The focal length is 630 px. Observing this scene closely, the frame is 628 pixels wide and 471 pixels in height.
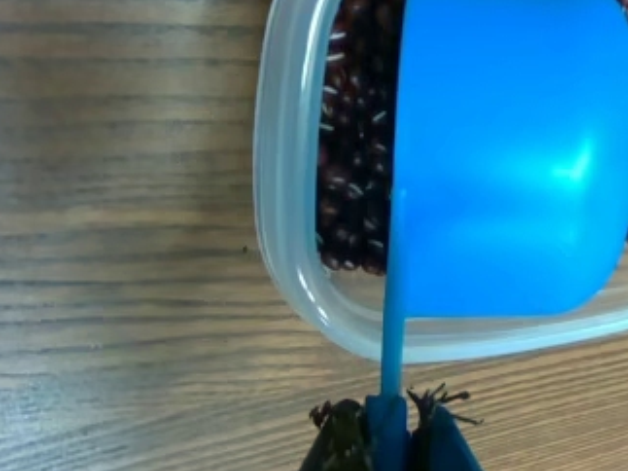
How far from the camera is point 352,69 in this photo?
0.163 metres

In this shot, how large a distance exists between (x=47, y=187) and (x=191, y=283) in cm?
5.1

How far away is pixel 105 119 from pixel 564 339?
0.145 m

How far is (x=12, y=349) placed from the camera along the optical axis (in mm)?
201

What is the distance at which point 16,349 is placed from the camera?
0.201 m

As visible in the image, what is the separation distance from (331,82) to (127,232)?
80 mm

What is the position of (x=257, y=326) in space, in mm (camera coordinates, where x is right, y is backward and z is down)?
(-18, -225, 31)

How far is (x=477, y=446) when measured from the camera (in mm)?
284

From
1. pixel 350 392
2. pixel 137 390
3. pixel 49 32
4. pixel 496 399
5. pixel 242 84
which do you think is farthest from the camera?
pixel 496 399

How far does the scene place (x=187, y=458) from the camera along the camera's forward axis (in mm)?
234

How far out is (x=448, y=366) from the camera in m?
0.262

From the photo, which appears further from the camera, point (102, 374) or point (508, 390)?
point (508, 390)

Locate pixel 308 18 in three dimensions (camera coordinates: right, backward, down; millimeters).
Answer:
(-1, -121, -42)

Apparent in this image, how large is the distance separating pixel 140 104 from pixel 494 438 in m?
0.211

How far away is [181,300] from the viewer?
21.3 centimetres

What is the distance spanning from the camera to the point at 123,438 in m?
0.223

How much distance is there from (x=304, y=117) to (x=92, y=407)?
136mm

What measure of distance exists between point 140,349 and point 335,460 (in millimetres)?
153

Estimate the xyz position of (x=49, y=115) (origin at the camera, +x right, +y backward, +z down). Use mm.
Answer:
(-70, -181, -33)

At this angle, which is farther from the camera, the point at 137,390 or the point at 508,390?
the point at 508,390

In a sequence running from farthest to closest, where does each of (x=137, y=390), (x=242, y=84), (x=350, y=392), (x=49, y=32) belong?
(x=350, y=392) > (x=137, y=390) > (x=242, y=84) > (x=49, y=32)

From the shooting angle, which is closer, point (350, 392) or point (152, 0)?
point (152, 0)

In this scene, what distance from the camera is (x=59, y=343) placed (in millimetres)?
205
